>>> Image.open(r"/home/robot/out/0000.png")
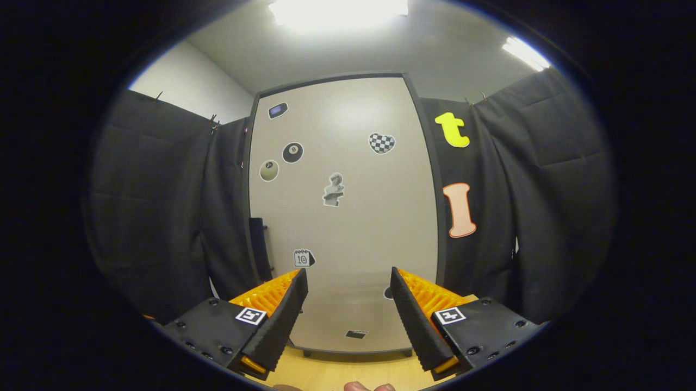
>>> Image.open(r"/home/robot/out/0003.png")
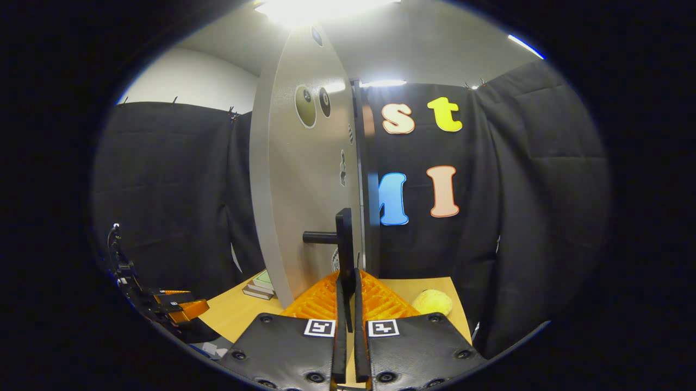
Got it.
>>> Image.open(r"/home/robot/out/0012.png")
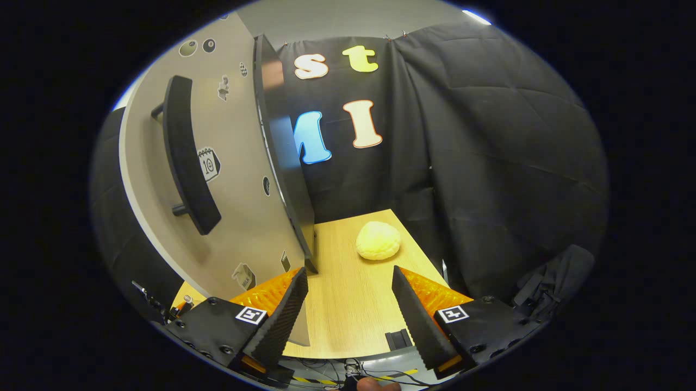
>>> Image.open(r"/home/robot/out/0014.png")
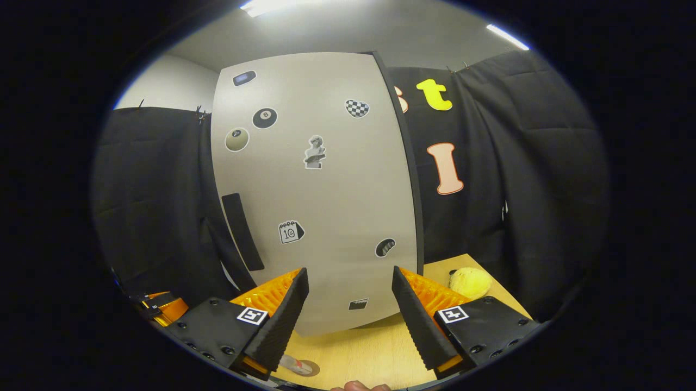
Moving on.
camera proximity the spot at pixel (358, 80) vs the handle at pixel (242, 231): The handle at pixel (242, 231).
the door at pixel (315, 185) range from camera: 0.27 m.
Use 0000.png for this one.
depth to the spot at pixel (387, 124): 0.29 m.
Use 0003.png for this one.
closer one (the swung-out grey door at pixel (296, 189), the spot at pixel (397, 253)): The swung-out grey door at pixel (296, 189).
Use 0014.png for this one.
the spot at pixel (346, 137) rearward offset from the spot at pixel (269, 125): 0.05 m.
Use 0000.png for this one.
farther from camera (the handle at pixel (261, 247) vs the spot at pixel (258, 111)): The spot at pixel (258, 111).
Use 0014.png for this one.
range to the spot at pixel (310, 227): 0.27 m.
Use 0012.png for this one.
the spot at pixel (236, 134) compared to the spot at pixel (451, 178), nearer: The spot at pixel (236, 134).
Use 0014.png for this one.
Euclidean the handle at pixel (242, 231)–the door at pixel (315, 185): 0.14 m.
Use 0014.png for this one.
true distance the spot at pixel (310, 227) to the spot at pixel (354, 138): 0.19 m.
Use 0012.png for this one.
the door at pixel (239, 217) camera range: 0.19 m.
